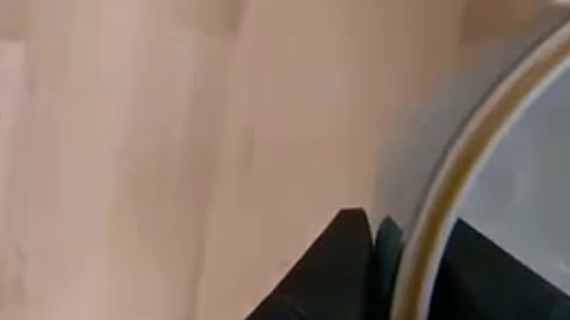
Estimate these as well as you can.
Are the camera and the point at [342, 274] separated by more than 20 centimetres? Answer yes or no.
no
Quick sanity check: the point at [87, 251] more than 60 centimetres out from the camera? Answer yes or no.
no
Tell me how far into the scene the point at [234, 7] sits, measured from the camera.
It's about 33.2 centimetres away.
